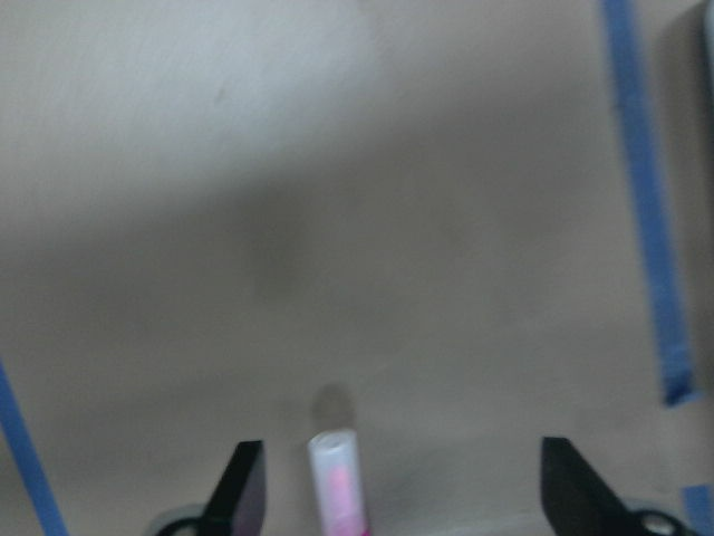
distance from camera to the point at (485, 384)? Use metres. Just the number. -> 0.178
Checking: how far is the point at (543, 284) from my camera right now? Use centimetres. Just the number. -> 17.1
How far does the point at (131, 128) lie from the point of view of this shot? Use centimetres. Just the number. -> 17.5
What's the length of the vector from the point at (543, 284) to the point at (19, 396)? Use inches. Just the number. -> 7.7
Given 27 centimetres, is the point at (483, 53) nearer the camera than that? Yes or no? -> Yes
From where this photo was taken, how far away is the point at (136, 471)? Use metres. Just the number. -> 0.196
